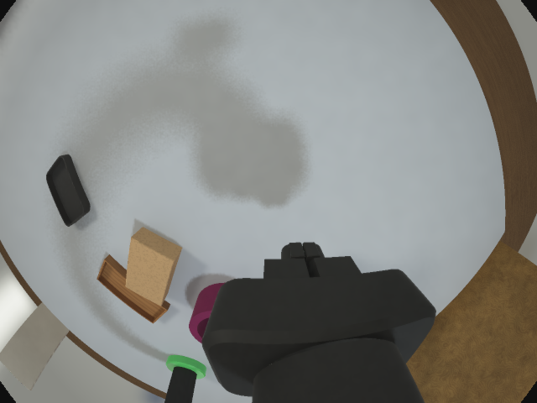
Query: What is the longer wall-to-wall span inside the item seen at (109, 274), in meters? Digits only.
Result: 0.112
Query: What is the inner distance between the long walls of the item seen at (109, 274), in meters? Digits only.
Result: 0.055
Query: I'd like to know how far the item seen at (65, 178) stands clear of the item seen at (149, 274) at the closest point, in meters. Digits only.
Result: 0.092
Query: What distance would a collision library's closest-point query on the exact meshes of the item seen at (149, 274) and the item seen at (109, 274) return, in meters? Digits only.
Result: 0.005
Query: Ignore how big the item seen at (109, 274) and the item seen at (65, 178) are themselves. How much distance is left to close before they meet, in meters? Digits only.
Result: 0.067
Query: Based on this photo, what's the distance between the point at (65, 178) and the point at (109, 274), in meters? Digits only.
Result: 0.161
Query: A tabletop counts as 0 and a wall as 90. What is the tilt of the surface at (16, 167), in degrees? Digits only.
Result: 0
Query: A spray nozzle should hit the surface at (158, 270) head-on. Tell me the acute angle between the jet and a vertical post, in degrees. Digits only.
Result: 0
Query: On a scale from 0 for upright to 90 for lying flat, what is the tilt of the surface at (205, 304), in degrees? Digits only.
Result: 0
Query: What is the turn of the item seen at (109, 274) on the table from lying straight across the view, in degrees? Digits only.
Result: 44
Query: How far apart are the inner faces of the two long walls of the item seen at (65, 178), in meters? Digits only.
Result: 0.066
